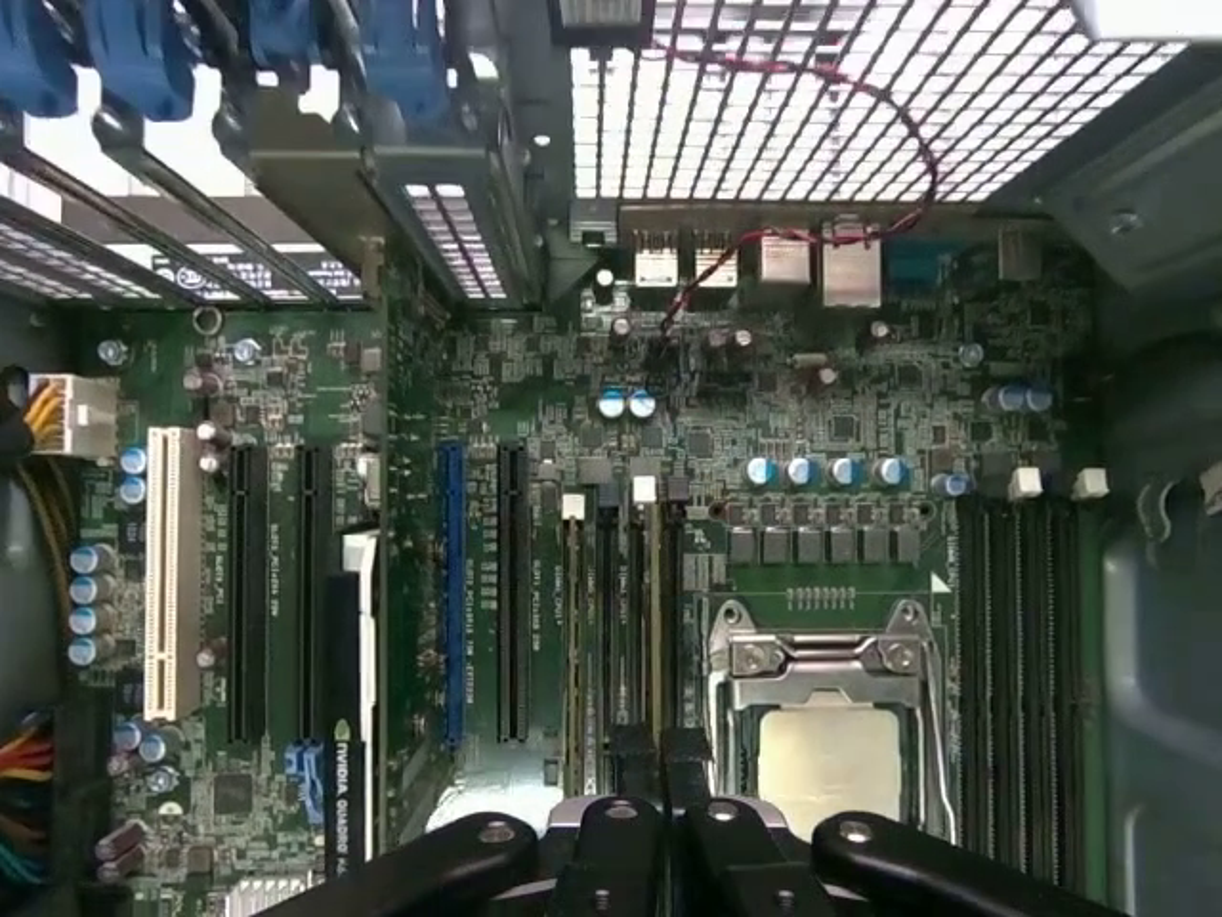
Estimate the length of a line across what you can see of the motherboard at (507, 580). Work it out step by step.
Real span ~ 30.7 cm
Edge pixels: (76, 593), (1076, 565)
Span in pixels = sqrt((1076 - 76)**2 + (593 - 565)**2) = 1000 px
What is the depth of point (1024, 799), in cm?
23.4
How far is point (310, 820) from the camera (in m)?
0.231
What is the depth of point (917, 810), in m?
0.230
